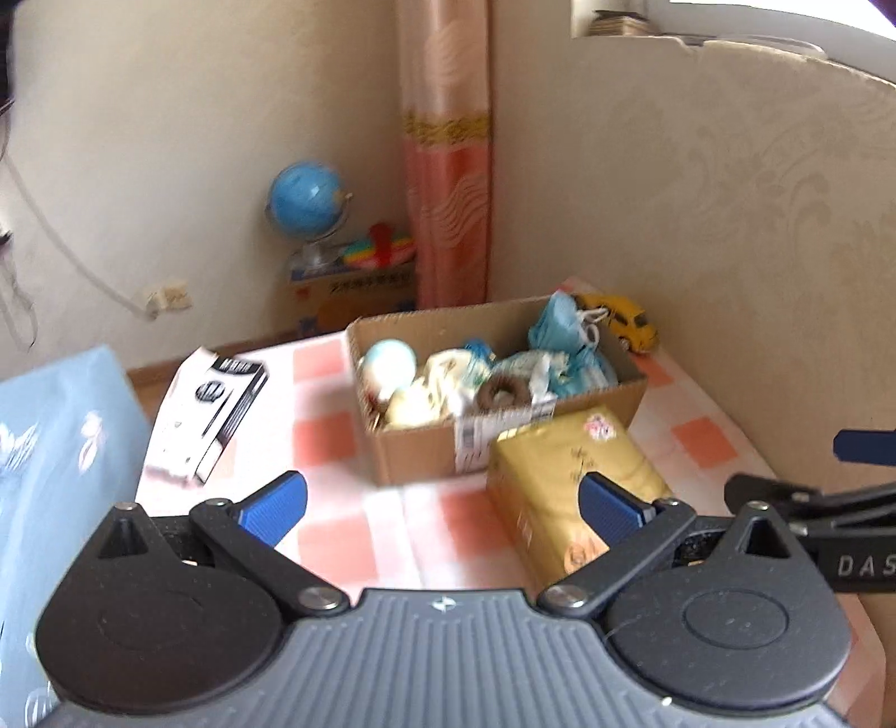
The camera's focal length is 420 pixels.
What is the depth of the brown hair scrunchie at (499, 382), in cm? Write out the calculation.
Physical span ≈ 4.1 cm
Edge pixels: (476, 394), (529, 387)
Span in the image = √((529 - 476)² + (394 - 387)²) = 53 px
Depth = focal length · physical span / span in the image = 420 · 4.1 / 53 = 32.5 cm
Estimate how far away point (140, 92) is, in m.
0.704
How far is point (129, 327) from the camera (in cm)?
110.2
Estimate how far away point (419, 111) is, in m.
0.693
